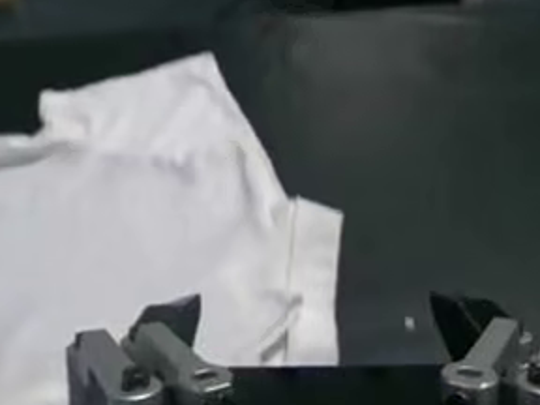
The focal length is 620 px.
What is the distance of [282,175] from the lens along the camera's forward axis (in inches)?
17.96

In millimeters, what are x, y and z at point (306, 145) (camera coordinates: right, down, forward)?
(29, -45, 481)

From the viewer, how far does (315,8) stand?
2434 mm

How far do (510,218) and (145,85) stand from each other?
1.095 ft

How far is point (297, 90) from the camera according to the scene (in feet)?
1.770

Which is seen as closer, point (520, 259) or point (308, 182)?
point (520, 259)

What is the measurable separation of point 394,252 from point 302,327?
0.083 meters

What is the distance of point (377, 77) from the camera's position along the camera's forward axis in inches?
21.40

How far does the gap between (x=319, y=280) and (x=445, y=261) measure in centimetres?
8.0

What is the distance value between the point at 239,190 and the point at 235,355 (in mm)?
133

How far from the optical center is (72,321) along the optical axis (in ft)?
1.223

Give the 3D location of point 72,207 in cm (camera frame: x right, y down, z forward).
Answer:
(-14.3, 0.3, 45.2)

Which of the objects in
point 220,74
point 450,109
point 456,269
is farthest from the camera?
point 220,74

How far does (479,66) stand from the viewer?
1.777ft

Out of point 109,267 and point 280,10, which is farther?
point 280,10

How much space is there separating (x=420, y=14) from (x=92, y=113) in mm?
343

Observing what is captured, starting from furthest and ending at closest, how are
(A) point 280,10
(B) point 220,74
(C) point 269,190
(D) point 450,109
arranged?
(A) point 280,10 > (B) point 220,74 > (D) point 450,109 > (C) point 269,190

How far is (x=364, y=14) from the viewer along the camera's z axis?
0.636m

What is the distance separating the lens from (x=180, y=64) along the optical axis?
0.578 m

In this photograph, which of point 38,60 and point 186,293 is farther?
point 38,60

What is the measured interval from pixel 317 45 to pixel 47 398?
0.402m

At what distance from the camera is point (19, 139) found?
51.7cm

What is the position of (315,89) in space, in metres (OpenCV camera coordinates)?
(0.041, -0.100, 0.540)
